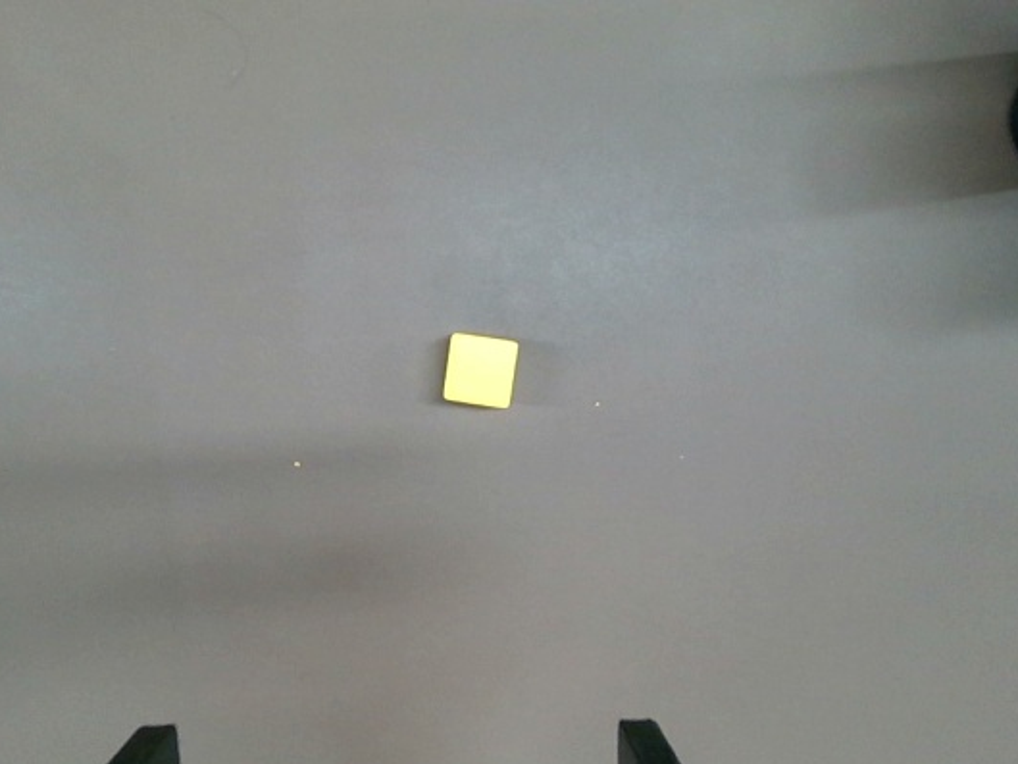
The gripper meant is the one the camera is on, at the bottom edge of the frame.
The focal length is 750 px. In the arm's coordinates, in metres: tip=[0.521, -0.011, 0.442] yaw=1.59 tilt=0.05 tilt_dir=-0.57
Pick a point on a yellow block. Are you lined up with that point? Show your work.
Yellow block: pixel (480, 366)
Where the gripper would land: (446, 453)
Error right in the image ≈ 0.027 m
Error up in the image ≈ 0.068 m
Image right, in the arm's axes = (cos(yaw), sin(yaw)) = (cos(1.59), sin(1.59)) = (-0.019, 1.000)
Image up, in the arm's axes = (-sin(yaw), cos(yaw)) = (-1.000, -0.019)
Move = error right * image right + error up * image up = 0.027 * (-0.019, 1.000) + 0.068 * (-1.000, -0.019) = (-0.069, 0.026) m
Goal = tip + move = (0.521, -0.011) + (-0.069, 0.026) = (0.452, 0.015) m
Length of the move = sqrt((-0.069)^2 + 0.026^2) = 0.074 m
Lined up (within 0.02 m)? 0.074 >= 0.02, so no
